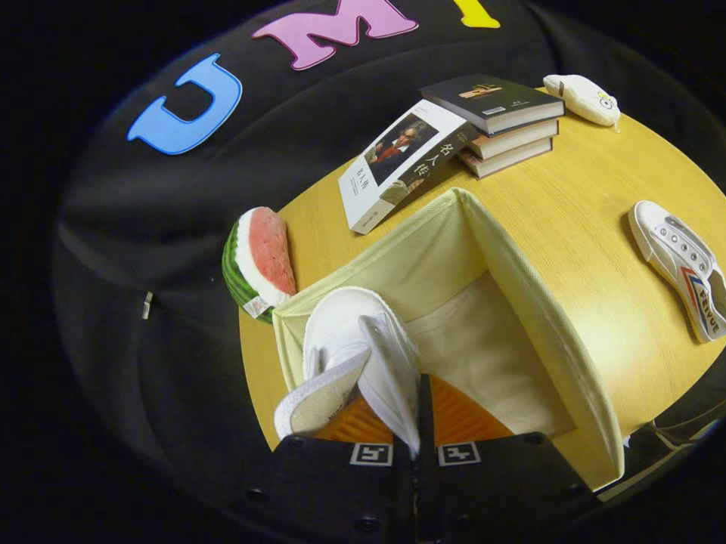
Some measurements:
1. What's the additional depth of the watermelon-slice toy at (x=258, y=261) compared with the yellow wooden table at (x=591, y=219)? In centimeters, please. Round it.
Around 19 cm, I think.
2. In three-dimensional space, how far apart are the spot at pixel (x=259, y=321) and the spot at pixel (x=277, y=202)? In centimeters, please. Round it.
Around 38 cm, point to point.
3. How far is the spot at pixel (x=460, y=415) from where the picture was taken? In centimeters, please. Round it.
Roughly 8 cm.
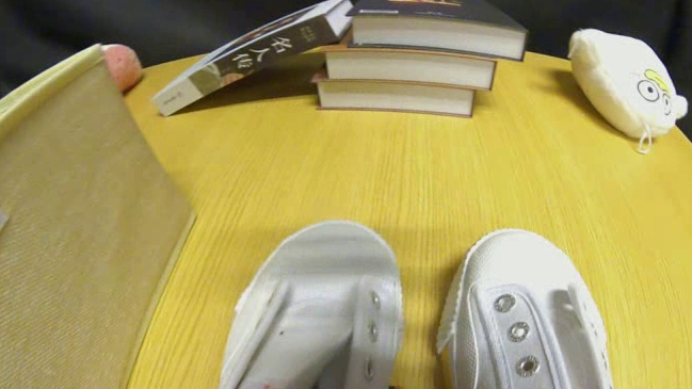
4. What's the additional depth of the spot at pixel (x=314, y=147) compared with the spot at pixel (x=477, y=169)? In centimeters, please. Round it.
Around 4 cm, I think.
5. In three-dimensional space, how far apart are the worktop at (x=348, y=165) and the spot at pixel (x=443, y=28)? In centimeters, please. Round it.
Around 17 cm, point to point.
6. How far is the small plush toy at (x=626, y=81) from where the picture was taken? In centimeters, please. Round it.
Roughly 29 cm.
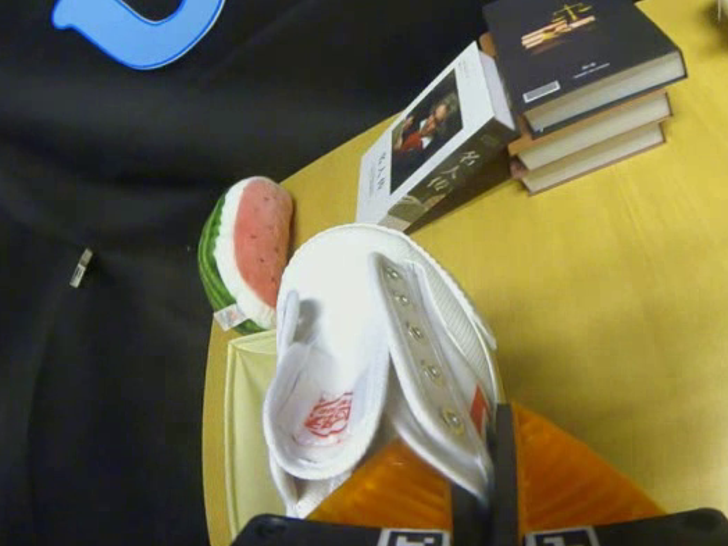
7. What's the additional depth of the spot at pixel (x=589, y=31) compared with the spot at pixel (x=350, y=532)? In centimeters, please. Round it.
Around 28 cm, I think.
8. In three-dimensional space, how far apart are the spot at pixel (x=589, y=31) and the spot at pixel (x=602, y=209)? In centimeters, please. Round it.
Around 22 cm, point to point.
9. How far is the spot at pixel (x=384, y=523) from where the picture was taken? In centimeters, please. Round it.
Roughly 9 cm.
